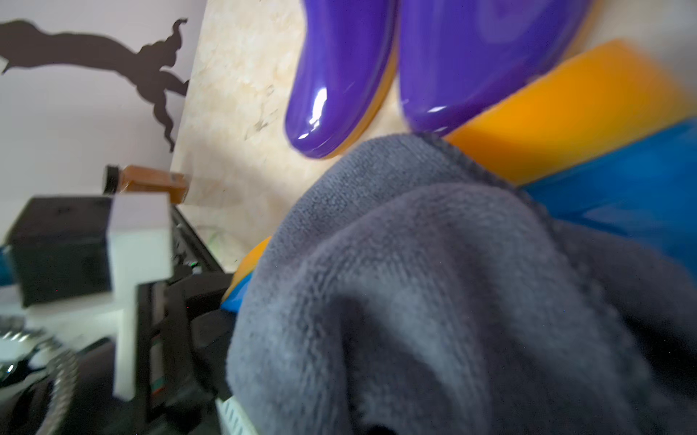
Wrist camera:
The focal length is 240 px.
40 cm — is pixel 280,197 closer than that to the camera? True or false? true
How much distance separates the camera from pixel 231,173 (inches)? About 13.5 in.
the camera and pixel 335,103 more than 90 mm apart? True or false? true
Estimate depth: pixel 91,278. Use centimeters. 8.8 cm or so.
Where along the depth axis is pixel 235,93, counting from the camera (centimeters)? That's 35.4 cm.
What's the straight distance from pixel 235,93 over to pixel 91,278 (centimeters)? My estimate is 32.7 cm.
